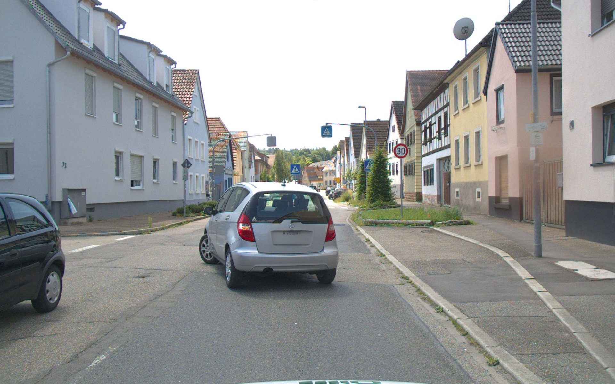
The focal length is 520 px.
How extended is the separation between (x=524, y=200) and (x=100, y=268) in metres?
14.3

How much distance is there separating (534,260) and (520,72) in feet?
35.5

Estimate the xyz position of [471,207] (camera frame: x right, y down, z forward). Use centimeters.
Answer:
(800, 88, 2606)

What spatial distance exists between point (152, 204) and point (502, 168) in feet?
62.3

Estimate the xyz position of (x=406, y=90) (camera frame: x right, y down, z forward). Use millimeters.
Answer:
(8848, -8887, 48734)

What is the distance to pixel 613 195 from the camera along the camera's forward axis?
10880mm

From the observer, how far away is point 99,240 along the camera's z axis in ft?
51.1

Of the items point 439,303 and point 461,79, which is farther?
point 461,79

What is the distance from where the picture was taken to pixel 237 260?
24.9 ft

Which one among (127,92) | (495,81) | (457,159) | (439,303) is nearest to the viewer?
(439,303)

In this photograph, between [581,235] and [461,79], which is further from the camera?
[461,79]

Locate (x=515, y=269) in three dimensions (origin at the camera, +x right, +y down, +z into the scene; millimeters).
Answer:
(3580, 1350, 9105)

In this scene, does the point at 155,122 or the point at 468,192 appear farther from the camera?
the point at 155,122

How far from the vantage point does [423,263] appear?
10.3 meters

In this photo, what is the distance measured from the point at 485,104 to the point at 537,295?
17.7 m

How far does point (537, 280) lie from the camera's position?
7.98 meters

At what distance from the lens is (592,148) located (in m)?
11.8

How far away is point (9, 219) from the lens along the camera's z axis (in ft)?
19.9

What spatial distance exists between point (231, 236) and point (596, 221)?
8630 mm

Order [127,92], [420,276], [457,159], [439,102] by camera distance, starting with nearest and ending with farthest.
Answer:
[420,276], [127,92], [457,159], [439,102]

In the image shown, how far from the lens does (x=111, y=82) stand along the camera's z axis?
24248mm

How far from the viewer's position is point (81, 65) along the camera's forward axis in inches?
843

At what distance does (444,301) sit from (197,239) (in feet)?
32.7
